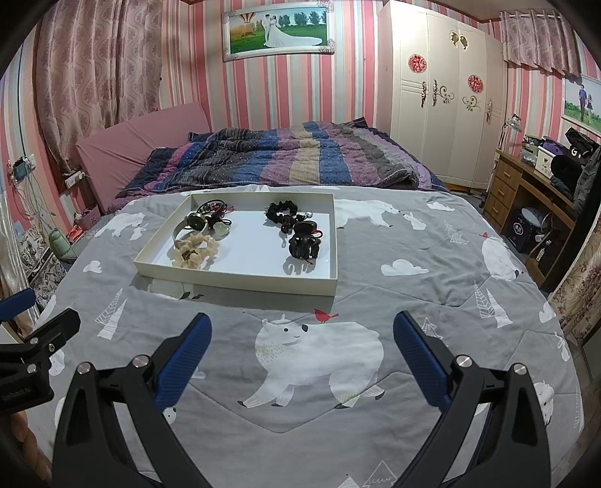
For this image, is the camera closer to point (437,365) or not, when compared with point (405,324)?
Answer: Yes.
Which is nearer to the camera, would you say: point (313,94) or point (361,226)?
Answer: Point (361,226).
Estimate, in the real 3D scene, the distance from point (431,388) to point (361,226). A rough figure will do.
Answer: Roughly 39 cm.
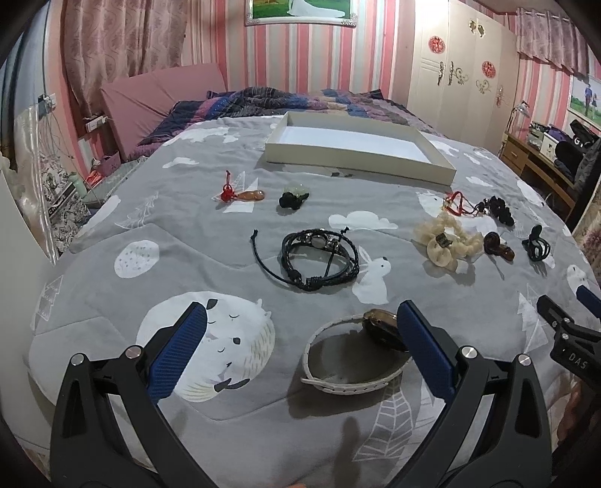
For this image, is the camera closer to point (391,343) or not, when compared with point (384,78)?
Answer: Yes.
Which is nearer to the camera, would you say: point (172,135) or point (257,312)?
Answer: Point (257,312).
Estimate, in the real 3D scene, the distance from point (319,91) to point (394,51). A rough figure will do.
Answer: Roughly 119 cm.
